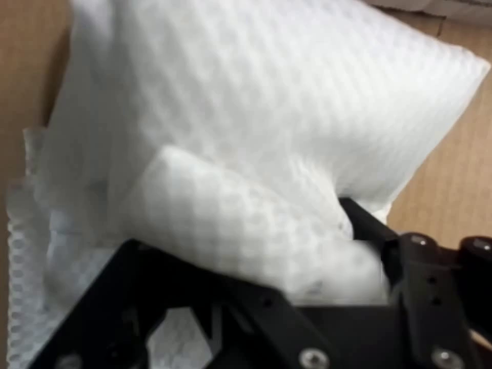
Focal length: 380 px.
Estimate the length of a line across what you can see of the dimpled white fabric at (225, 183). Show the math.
Real size ≈ 16.9 cm
Endpoints: (20, 183), (405, 183)
Size in the image = 405 - 20 = 385 px
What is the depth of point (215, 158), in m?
0.105
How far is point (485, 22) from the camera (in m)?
0.177
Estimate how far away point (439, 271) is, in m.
0.101
